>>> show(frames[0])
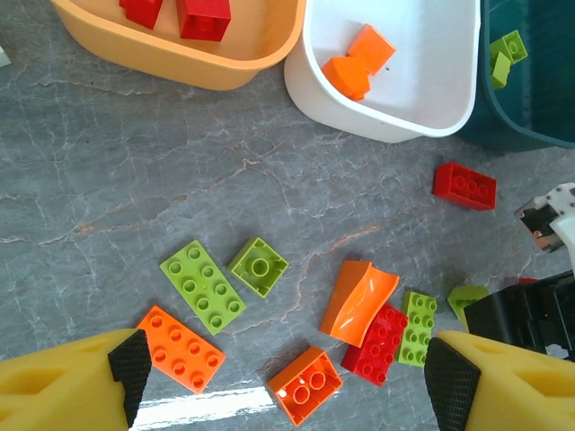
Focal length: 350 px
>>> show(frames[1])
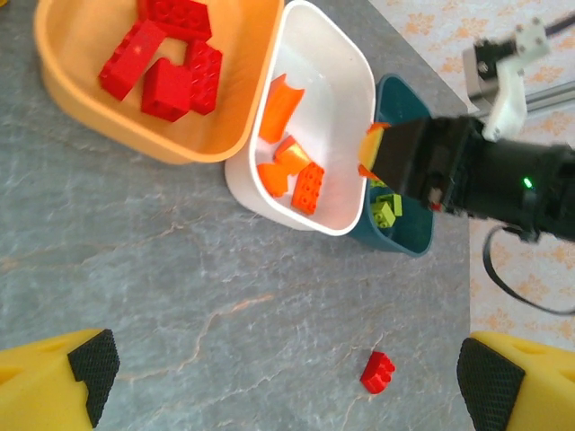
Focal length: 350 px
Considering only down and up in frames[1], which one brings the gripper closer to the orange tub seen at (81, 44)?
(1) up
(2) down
1

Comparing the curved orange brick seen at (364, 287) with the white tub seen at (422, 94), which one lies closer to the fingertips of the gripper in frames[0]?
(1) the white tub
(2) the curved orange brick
2

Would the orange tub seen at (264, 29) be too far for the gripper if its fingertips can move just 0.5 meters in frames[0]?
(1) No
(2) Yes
1

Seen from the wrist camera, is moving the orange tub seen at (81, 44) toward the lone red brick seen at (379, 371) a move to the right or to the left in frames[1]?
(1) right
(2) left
1

